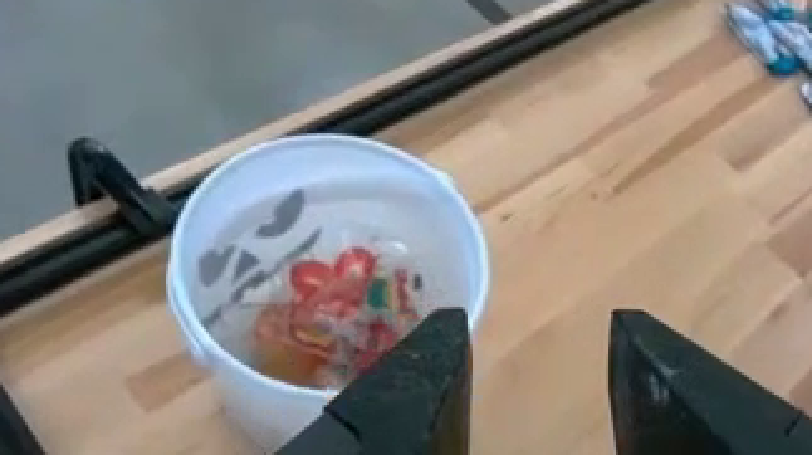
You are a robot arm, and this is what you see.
1. Should the end effector go left or right so it's aligned with the white basket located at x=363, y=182? Tell me briefly.
Left, I think.
2. How far ahead of your fingertips is the white basket, counting only the way the gripper faces? Tell me briefly.
32.5 cm forward.
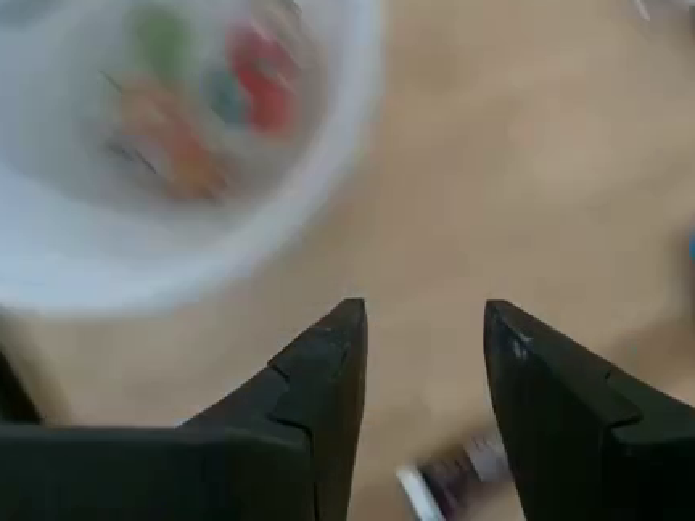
3. Should the end effector go left or right so it's aligned with the white basket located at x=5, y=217? Tell me briefly.
Left, I think.
4. How far ahead of your fingertips is the white basket, counting only the way the gripper faces? Tell me briefly.
4.9 cm forward.
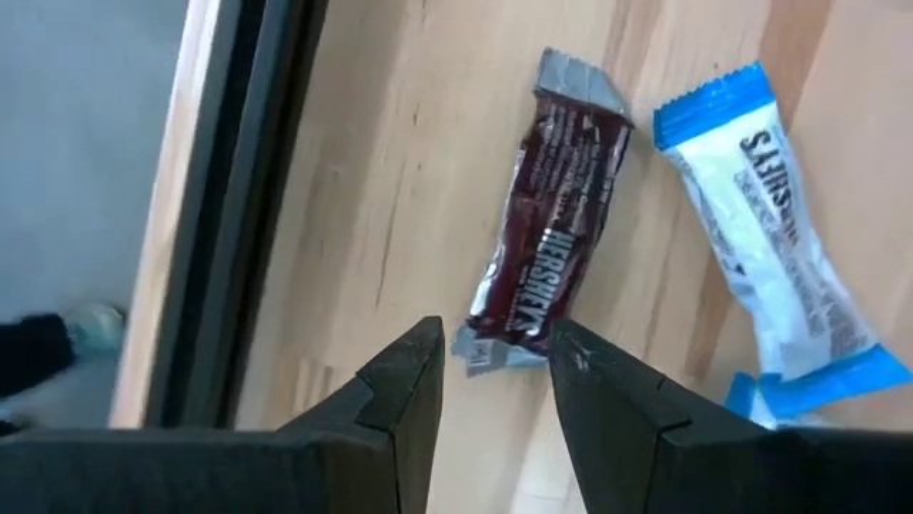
5. Should the end effector go left or right so it's aligned with the dark brown candy bar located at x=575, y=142? Tell me briefly.
Right, I think.
6. How far ahead of your fingertips is the dark brown candy bar, counting only the way the gripper faces? Tell me briefly.
2.9 cm forward.
